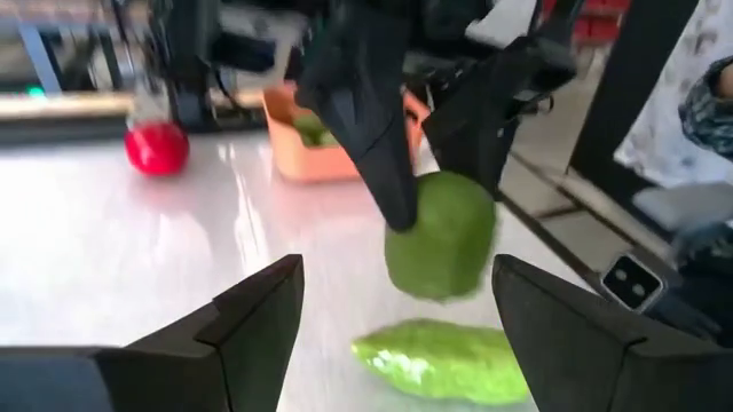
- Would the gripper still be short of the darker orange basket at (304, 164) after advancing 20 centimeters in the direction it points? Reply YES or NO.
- YES
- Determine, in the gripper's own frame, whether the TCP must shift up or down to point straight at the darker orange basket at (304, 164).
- down
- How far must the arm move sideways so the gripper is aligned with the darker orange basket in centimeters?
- left: 8.7 centimeters
